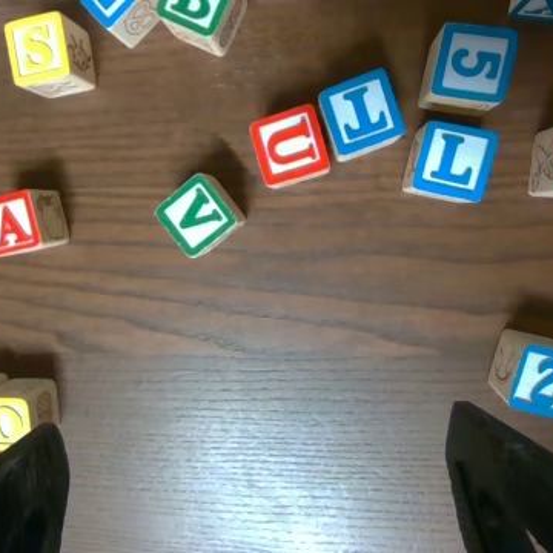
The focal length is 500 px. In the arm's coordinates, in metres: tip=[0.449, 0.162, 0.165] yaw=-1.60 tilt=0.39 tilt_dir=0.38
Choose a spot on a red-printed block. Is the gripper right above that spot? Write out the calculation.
Red-printed block: pixel (286, 132)
Going straight down, the gripper lands at: (295, 317)
Offset right in the image: about -0.003 m
Offset up in the image: about 0.089 m
Image right, in the arm's axes = (cos(yaw), sin(yaw)) = (cos(-1.60), sin(-1.60)) = (-0.029, -1.000)
Image up, in the arm's axes = (-sin(yaw), cos(yaw)) = (1.000, -0.029)
Move = offset right * image right + offset up * image up = -0.003 * (-0.029, -1.000) + 0.089 * (1.000, -0.029) = (0.089, 0.000) m
New position = tip + move = (0.449, 0.162) + (0.089, 0.000) = (0.538, 0.162) m
Length of the move = sqrt(0.089^2 + 0.000^2) = 0.089 m
Lined up (within 0.02 m)? 0.089 >= 0.02, so no
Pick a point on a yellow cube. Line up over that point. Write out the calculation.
Yellow cube: pixel (51, 54)
Going straight down, the gripper lands at: (295, 317)
Offset right in the image: about -0.115 m
Offset up in the image: about 0.128 m
Image right, in the arm's axes = (cos(yaw), sin(yaw)) = (cos(-1.60), sin(-1.60)) = (-0.029, -1.000)
Image up, in the arm's axes = (-sin(yaw), cos(yaw)) = (1.000, -0.029)
Move = offset right * image right + offset up * image up = -0.115 * (-0.029, -1.000) + 0.128 * (1.000, -0.029) = (0.131, 0.111) m
New position = tip + move = (0.449, 0.162) + (0.131, 0.111) = (0.580, 0.273) m
Length of the move = sqrt(0.131^2 + 0.111^2) = 0.172 m
Lined up before moving (within 0.02 m)? 0.172 >= 0.02, so no
